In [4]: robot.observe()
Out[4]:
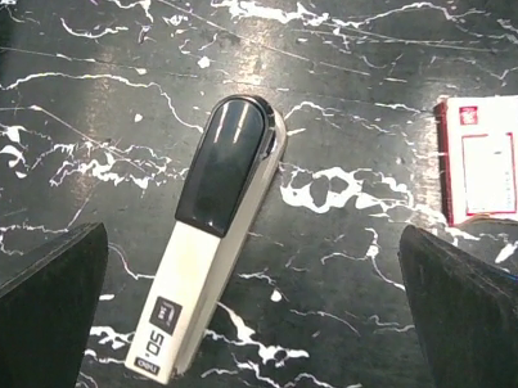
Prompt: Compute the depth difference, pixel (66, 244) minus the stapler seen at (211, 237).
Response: -11.0 cm

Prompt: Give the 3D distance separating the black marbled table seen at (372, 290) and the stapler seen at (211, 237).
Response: 9.9 cm

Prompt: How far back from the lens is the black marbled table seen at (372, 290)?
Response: 27.4 cm

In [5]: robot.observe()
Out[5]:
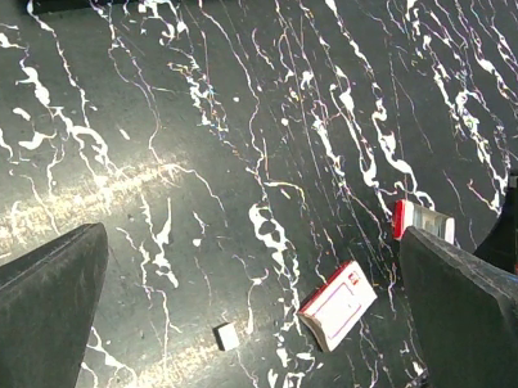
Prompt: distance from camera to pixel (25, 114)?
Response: 33.4 cm

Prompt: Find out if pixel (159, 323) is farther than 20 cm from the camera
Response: yep

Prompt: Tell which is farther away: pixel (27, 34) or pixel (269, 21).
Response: pixel (269, 21)

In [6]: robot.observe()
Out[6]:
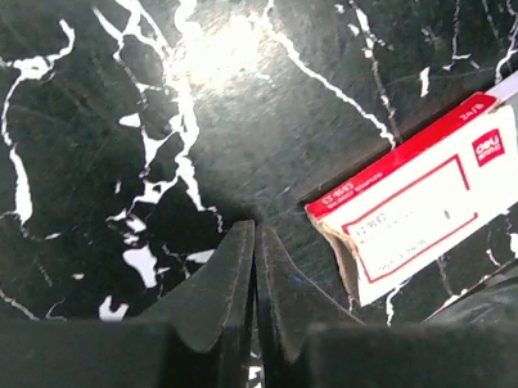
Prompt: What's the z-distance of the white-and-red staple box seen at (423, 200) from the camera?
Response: 15.6 cm

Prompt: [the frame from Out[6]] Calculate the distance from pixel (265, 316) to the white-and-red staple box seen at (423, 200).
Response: 9.1 cm

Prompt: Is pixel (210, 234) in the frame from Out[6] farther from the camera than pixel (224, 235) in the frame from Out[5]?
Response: nope

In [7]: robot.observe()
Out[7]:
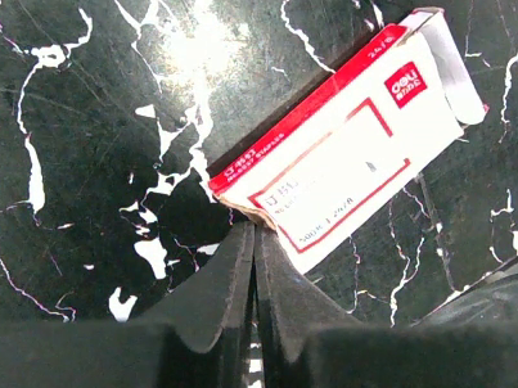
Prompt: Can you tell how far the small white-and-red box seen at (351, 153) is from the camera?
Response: 13.7 cm

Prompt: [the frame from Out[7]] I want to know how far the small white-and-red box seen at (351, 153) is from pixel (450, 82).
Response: 3.5 cm

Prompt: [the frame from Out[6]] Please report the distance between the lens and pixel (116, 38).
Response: 11.8 cm

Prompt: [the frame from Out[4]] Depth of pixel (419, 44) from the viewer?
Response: 27.6 cm

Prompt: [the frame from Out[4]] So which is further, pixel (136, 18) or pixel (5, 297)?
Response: pixel (136, 18)

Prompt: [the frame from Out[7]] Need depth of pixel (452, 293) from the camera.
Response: 19.7 cm

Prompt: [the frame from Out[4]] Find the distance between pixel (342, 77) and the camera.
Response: 27.8 cm

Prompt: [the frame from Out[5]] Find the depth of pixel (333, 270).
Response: 43.3 cm

